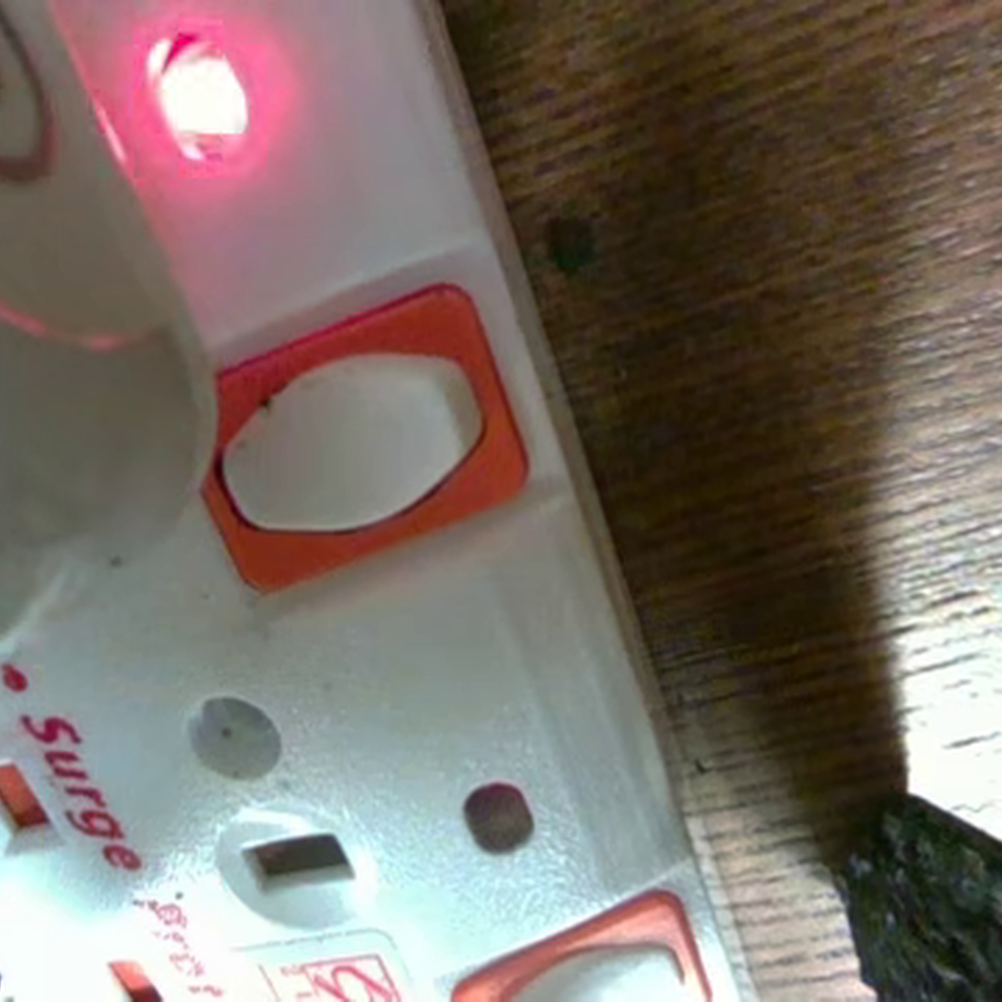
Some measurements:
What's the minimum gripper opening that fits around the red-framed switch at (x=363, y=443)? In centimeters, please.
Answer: 1.5 cm
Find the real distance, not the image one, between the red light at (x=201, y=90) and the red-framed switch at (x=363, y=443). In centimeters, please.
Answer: 2.4 cm
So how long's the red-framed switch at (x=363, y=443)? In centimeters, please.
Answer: 2.2 cm
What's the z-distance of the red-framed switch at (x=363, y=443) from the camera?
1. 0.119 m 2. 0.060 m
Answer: 2
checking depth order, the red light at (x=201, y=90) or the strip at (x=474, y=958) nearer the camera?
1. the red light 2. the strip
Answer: 1
